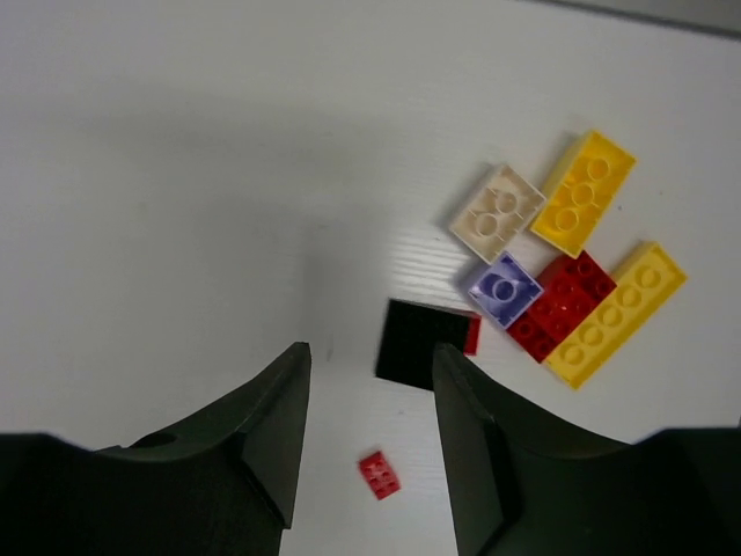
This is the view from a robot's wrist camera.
- Told to pick the object farther right in the photo, which should the robot choose: the yellow lego at (650, 277) or the purple lego at (500, 289)?
(A) the purple lego
(B) the yellow lego
- (B) the yellow lego
- To get the purple lego at (500, 289) sliding toward the yellow lego at (650, 277), which side of it do I hit, right or left, camera view?
(A) left
(B) right
- (A) left
